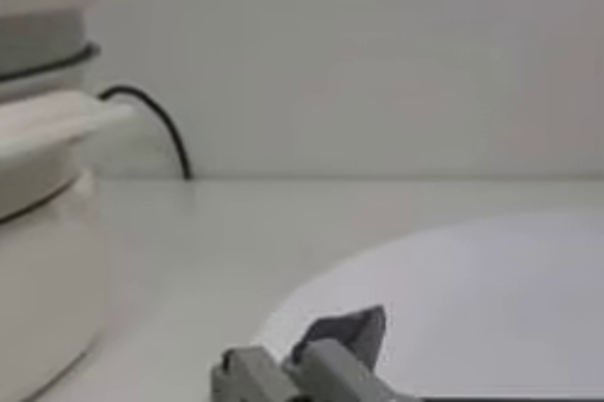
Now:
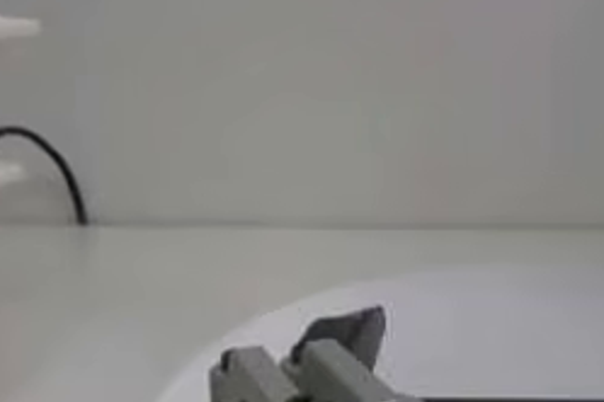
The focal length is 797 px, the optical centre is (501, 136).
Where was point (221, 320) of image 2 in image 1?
[320, 264]
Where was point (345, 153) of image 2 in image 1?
[434, 107]
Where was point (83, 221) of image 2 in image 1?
[188, 175]
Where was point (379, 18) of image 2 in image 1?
out of view
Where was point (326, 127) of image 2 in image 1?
[415, 81]
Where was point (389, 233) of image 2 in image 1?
[478, 185]
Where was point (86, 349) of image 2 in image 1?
[195, 288]
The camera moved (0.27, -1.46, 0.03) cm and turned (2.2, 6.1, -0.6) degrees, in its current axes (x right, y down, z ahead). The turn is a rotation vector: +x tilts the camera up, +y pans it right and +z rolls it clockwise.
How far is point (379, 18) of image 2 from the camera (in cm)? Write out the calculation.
Match in image 1: out of view, so can't triangulate
Estimated depth ~ 63.7 cm
